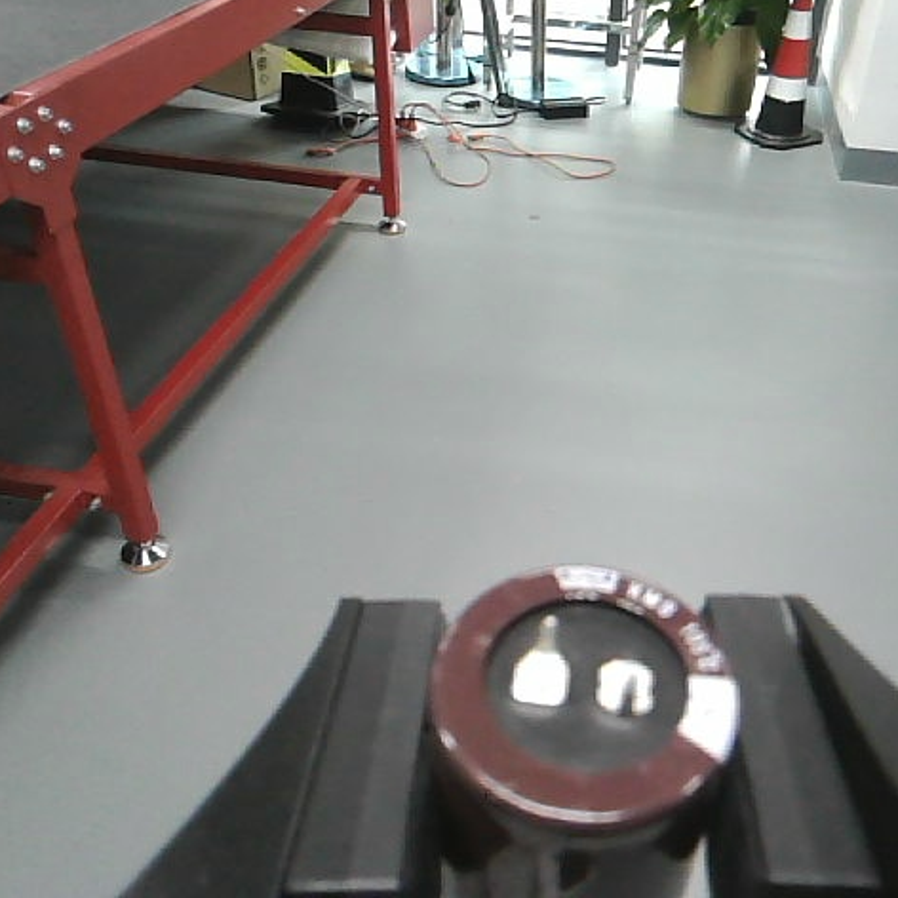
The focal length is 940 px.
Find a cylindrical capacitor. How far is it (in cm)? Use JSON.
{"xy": [585, 702], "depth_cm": 9.6}
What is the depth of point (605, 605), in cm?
10.4
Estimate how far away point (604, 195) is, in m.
2.82
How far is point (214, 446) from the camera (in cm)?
181.0
